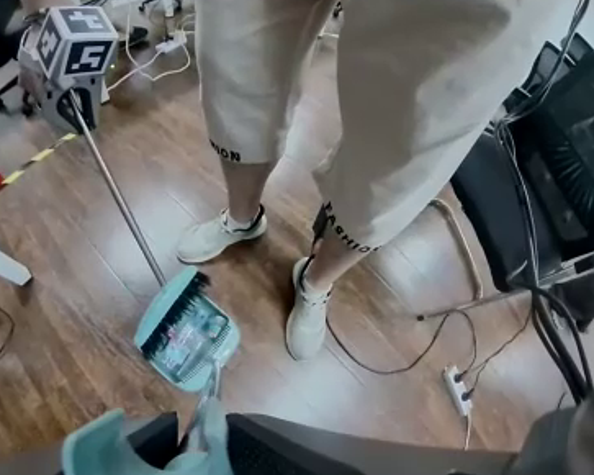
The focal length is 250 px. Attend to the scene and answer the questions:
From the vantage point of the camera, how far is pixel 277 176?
0.99 metres

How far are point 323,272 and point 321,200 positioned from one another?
1.511ft

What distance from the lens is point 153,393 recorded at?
48.7 centimetres

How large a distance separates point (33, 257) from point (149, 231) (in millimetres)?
439

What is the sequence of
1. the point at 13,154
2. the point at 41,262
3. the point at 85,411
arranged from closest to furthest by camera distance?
1. the point at 85,411
2. the point at 41,262
3. the point at 13,154

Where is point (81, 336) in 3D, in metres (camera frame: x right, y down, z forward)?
(-0.597, 0.271, 0.476)

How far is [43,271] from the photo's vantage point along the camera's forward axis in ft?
1.68

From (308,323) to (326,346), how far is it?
124 mm

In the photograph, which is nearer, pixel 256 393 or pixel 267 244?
pixel 256 393

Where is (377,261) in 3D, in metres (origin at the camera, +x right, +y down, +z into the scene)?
(0.295, 0.081, 0.947)

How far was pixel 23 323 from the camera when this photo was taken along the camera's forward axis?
0.41 m

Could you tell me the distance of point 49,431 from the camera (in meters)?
0.31

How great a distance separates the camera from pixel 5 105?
2.575 feet

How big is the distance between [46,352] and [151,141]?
0.90 metres

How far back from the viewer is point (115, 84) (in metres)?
1.03

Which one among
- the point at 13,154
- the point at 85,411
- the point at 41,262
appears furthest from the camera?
the point at 13,154

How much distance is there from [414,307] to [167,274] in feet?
2.86

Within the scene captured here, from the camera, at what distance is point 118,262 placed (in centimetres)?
62.2

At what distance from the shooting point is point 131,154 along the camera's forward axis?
0.83 m

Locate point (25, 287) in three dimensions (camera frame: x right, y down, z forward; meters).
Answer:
(-0.847, 0.125, 0.460)

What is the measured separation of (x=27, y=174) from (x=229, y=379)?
117.9 cm

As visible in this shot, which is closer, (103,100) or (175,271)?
(175,271)
